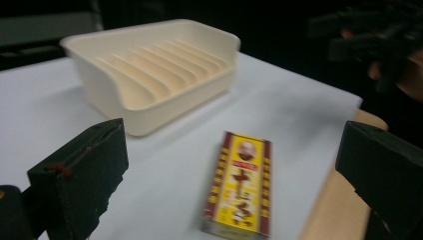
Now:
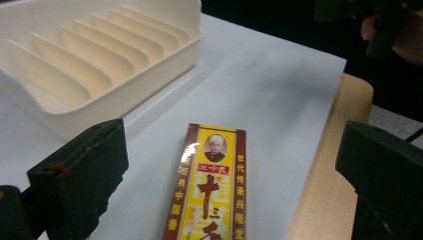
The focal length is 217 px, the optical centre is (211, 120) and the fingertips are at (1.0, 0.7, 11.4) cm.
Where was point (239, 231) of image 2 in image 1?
[265, 211]
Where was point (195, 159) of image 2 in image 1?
[229, 157]
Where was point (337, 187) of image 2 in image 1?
[350, 201]
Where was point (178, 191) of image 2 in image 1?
[216, 177]
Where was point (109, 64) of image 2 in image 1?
[166, 79]
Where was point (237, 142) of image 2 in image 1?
[264, 149]
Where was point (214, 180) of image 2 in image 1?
[246, 173]
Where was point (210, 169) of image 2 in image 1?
[242, 165]
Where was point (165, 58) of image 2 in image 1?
[209, 79]
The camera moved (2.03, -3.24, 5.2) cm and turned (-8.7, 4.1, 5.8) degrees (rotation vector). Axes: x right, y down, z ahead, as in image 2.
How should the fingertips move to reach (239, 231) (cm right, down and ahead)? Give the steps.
Match in image 1: (265, 211)
Lens distortion: small
With the camera's turn undone = (265, 211) rotated by (8.7, -4.1, -5.8) degrees = (253, 169)
Parallax in y = 169 - 231 = -62 px
Pixels from centre = 169 - 120 = 49 px
Depth = (focal length * move down - pixels from centre * move ahead) / parallax = (217 * (-3.24) - 49 * 5.2) / (-62) = (-703.08 - 254.8) / (-62) = -957.88 / (-62) = 15.4 cm
Right of the camera = (x - centre x) * depth / focal length = (239 - 211) * 15.4 / 217 = 2.0 cm
Down from the camera = (y - centre y) * depth / focal length = (231 - 120) * 15.4 / 217 = 7.9 cm
From the fingertips = (right, down, depth) - fingertips = (2.0, 7.9, 15.4) - (1.0, 0.7, 11.4) = (1.0, 7.2, 4.0) cm
Would the fingertips close on that exact spot? no
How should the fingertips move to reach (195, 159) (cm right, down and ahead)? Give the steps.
Match in image 1: (229, 157)
Lens distortion: small
With the camera's turn undone = (229, 157) rotated by (8.7, -4.1, -5.8) degrees = (215, 122)
Parallax in y = 122 - 159 = -37 px
Pixels from centre = 122 - 120 = 2 px
Depth = (focal length * move down - pixels from centre * move ahead) / parallax = (217 * (-3.24) - 2 * 5.2) / (-37) = (-703.08 - 10.4) / (-37) = -713.48 / (-37) = 19.3 cm
Right of the camera = (x - centre x) * depth / focal length = (195 - 211) * 19.3 / 217 = -1.4 cm
Down from the camera = (y - centre y) * depth / focal length = (159 - 120) * 19.3 / 217 = 3.5 cm
From the fingertips = (right, down, depth) - fingertips = (-1.4, 3.5, 19.3) - (1.0, 0.7, 11.4) = (-2.4, 2.8, 7.9) cm
Would the fingertips close on that exact spot? no
